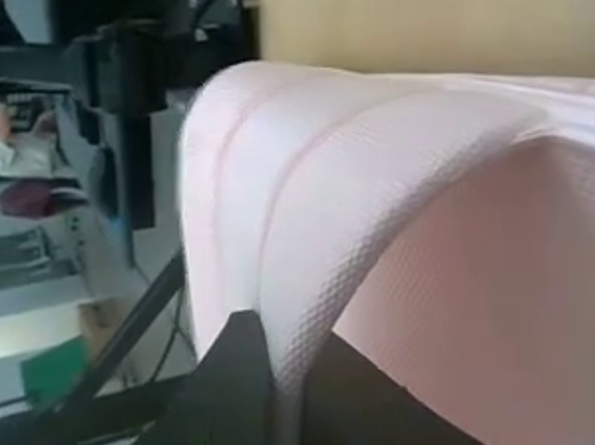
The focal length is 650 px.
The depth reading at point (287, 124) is 5.0 inches.
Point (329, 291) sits 3.4 inches from the camera.
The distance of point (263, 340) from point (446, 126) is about 1.7 inches.
